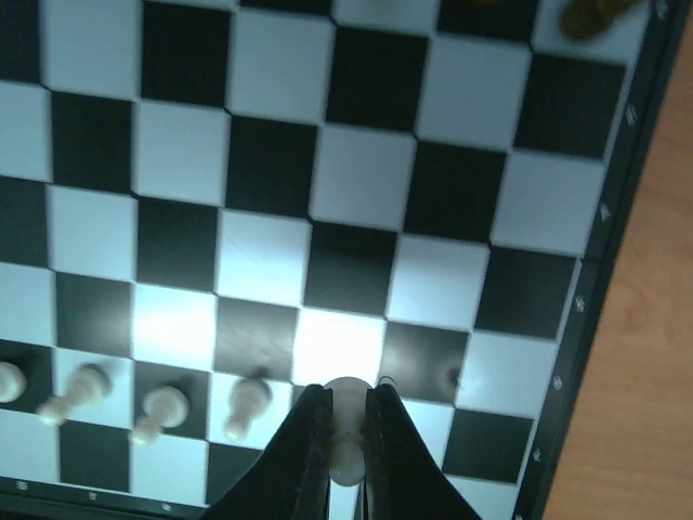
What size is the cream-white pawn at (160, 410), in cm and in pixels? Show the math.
Actual size ≈ 2.0 cm
Edge pixels: (135, 427), (184, 396)
Size in pixels = √((184 − 135)² + (427 − 396)²) = 58 px
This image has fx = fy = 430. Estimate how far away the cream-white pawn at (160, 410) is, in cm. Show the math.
Depth = focal length × actual size / size in pixels = 430 × 2.0 / 58 = 14.8 cm
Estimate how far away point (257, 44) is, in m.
0.137
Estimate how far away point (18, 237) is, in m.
0.156
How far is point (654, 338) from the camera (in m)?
0.170
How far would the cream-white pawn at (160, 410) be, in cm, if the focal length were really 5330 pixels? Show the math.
Depth = focal length × actual size / size in pixels = 5330 × 2.0 / 58 = 183.8 cm
